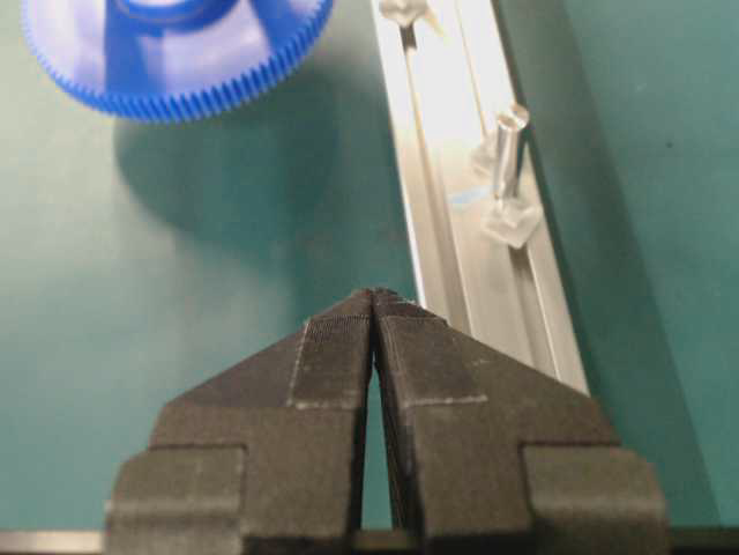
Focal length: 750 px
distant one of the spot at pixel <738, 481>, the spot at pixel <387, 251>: The spot at pixel <387, 251>.
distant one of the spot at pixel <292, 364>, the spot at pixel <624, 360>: The spot at pixel <624, 360>.
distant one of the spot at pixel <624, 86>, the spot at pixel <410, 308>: The spot at pixel <624, 86>.
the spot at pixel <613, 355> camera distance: 31.7 cm.
